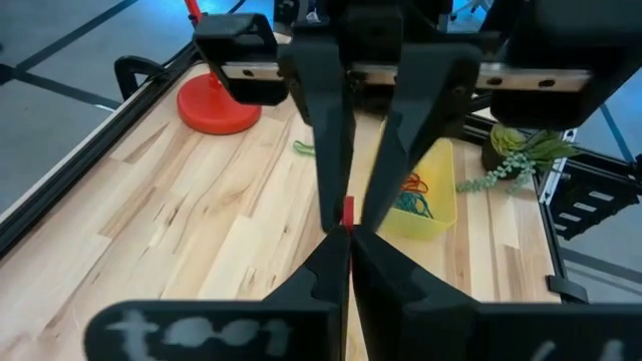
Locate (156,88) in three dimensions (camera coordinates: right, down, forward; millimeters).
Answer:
(-304, -174, 590)

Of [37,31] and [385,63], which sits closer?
[385,63]

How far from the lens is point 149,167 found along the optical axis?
495 mm

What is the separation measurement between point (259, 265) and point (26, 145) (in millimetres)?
1637

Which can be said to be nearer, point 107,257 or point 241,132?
point 107,257

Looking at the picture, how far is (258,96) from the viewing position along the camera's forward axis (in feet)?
0.660

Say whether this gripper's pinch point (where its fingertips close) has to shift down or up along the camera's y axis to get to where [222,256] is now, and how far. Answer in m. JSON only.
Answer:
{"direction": "down", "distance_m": 0.077}

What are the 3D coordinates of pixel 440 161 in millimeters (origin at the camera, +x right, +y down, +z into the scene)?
(204, -38, 562)

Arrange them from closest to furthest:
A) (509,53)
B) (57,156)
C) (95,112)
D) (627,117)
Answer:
(509,53) → (57,156) → (95,112) → (627,117)

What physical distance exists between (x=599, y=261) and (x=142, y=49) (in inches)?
113.24

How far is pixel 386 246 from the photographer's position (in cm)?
8.8

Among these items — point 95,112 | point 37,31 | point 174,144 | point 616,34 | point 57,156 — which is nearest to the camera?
point 616,34

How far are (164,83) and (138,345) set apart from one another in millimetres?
660

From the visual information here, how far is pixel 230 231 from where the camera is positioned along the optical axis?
1.494ft

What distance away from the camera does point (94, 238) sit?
41.3 cm

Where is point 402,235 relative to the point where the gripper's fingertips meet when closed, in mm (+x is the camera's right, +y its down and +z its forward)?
(113, 60, 394)

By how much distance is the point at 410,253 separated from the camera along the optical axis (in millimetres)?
486

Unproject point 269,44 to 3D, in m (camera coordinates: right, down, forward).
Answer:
(-0.028, -0.073, 0.169)

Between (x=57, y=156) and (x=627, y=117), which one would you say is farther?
(x=627, y=117)

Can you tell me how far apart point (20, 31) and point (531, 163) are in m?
2.708

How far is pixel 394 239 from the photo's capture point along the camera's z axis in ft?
1.629

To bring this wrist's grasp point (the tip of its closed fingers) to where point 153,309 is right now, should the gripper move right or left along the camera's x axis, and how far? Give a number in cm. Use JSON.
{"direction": "left", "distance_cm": 2.9}

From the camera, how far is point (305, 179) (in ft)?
1.761

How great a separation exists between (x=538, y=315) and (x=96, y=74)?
2.304 meters

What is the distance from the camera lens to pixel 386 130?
13.2 cm

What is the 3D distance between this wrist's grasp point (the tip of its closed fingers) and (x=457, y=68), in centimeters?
8.0

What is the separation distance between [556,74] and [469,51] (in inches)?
1.63
